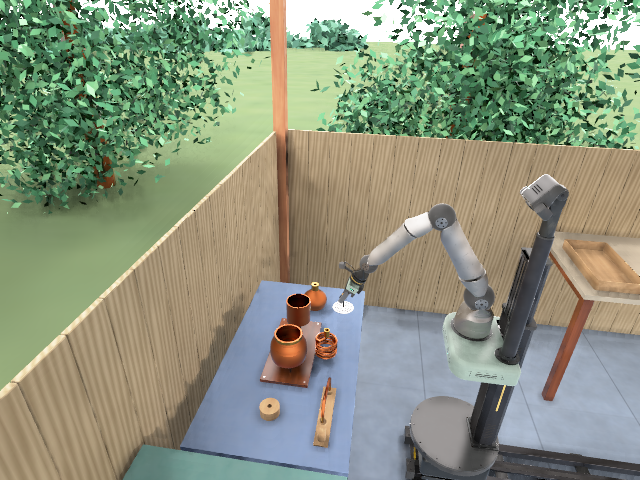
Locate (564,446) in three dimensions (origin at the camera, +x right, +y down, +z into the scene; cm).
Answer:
(131.5, 111.0, 221.0)

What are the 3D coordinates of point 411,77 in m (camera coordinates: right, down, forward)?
(0.958, -1.702, 4.306)

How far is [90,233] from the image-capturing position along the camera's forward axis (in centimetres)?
475.2

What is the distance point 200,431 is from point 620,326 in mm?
3062

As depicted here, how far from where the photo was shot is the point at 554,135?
512.7 cm

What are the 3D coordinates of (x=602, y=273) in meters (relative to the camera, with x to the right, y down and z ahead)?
(1.543, 0.183, 2.245)

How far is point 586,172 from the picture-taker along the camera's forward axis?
2.543 metres

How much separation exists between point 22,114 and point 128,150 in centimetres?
109.1

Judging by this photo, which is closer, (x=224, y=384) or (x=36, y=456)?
(x=36, y=456)

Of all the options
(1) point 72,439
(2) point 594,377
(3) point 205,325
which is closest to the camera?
(1) point 72,439

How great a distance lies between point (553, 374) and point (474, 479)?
0.855 meters

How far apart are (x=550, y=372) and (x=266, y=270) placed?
72.29 inches

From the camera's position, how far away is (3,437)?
2.587 ft

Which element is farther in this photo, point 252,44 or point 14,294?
point 252,44

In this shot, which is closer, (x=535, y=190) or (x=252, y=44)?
(x=535, y=190)

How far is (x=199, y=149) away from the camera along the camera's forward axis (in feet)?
25.712

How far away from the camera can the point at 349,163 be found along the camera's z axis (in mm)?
2741

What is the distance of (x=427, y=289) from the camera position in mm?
3108

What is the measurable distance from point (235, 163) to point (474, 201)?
5175mm

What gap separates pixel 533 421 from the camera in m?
2.345

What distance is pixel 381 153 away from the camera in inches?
105.42

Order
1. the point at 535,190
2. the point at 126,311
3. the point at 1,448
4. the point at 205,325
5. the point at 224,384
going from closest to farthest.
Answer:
the point at 1,448 → the point at 126,311 → the point at 535,190 → the point at 224,384 → the point at 205,325

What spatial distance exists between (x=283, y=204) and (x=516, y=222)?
5.205ft
